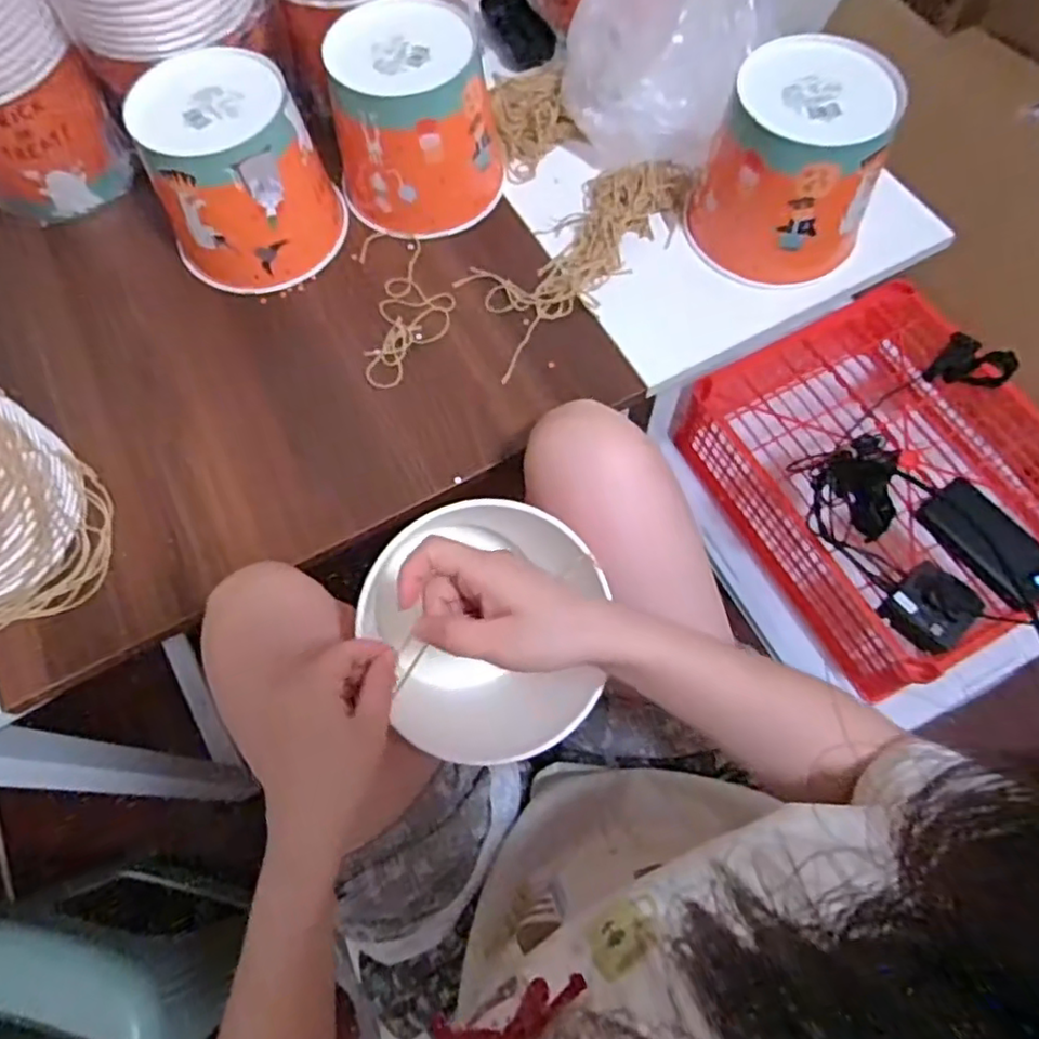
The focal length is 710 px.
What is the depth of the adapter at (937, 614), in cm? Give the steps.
Endpoints: (896, 584), (960, 641)
Actual size ≈ 9.3 cm
Size in pixels = √((960 − 896)² + (641 − 584)²) = 86 px
Depth = focal length × actual size ÷ size in pixels = 710 × 9.3 ÷ 86 = 76.8 cm
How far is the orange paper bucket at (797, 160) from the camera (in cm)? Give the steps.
Endpoints: (845, 38), (753, 284)
Actual size ≈ 22.6 cm
Size in pixels = √((845 − 753)² + (284 − 38)²) = 263 px
Depth = focal length × actual size ÷ size in pixels = 710 × 22.6 ÷ 263 = 61.0 cm
